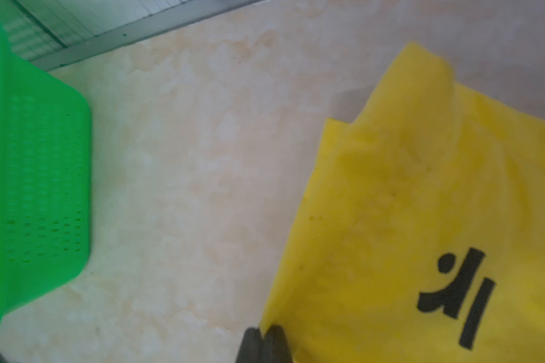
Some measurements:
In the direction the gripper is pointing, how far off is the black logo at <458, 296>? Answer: roughly 3.8 cm
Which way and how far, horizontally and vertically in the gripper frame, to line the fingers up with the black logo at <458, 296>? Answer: right by 10.0 cm, down by 3.0 cm
